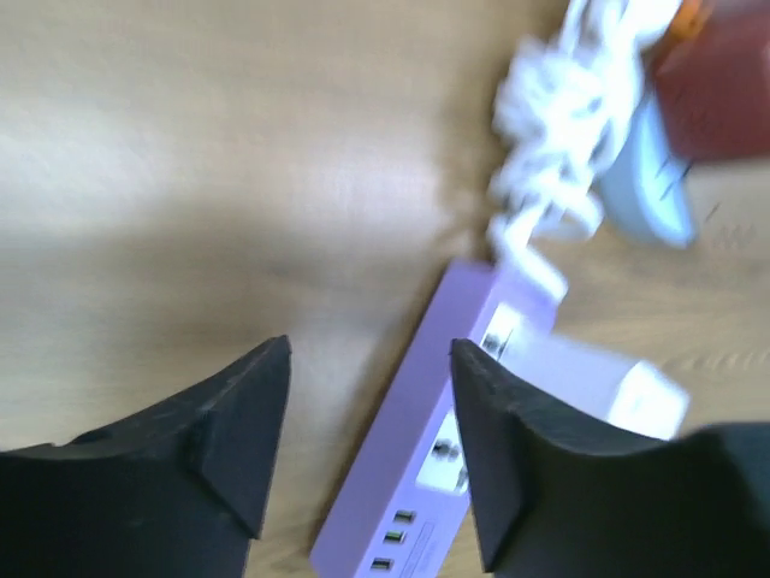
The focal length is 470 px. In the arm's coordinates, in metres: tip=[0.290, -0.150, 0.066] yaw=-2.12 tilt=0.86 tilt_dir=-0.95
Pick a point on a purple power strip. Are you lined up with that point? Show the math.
Purple power strip: at (397, 514)
Where the gripper would land if it went straight down: (316, 318)
Offset right in the picture: about 0.024 m
Offset up in the picture: about -0.081 m
Picture right, in the arm's axes = (cos(yaw), sin(yaw)) = (cos(-2.12), sin(-2.12)) = (-0.522, -0.853)
Picture up, in the arm's axes = (-sin(yaw), cos(yaw)) = (0.853, -0.522)
Move = offset right * picture right + offset up * picture up = 0.024 * (-0.522, -0.853) + (-0.081) * (0.853, -0.522) = (-0.082, 0.022) m
New position = tip + move = (0.290, -0.150) + (-0.082, 0.022) = (0.208, -0.128) m
Distance to move = sqrt((-0.082)^2 + 0.022^2) = 0.085 m
Lined up (within 0.02 m)? 0.085 >= 0.02, so no
